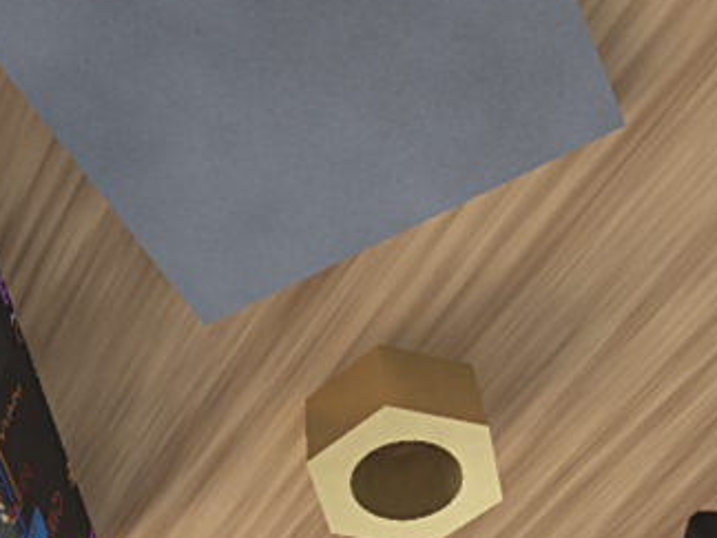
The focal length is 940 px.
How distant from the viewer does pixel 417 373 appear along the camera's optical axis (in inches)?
7.85

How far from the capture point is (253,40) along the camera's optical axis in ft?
0.525

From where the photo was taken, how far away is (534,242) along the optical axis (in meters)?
0.192

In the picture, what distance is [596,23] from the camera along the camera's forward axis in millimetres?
168

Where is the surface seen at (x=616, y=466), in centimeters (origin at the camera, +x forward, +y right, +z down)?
(22.9, 6.3, 4.8)

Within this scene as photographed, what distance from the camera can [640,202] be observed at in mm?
188

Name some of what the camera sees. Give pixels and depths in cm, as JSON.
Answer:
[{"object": "tile", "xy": [273, 52], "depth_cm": 16.1}, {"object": "nut", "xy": [401, 481], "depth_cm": 21.6}]

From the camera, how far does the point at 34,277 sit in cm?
19.0

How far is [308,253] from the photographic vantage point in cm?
18.4

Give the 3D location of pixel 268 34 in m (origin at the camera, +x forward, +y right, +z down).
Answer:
(0.160, -0.015, -0.040)

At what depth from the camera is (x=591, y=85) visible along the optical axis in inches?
6.62
